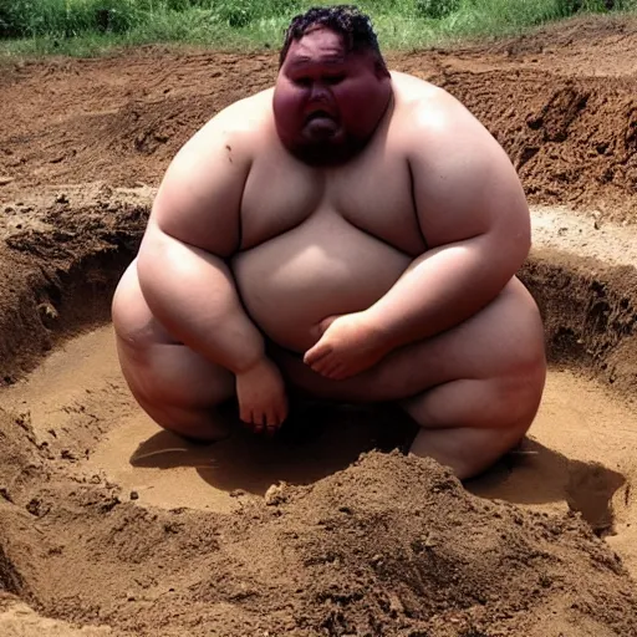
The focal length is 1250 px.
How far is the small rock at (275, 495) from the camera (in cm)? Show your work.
Endpoints: (275, 483), (275, 505)
Actual size ≈ 5.1 cm
Apparent size = 505 - 483 = 22 px
Distance = focal length * actual size / apparent size = 1250 * 5.1 / 22 = 289.8 cm
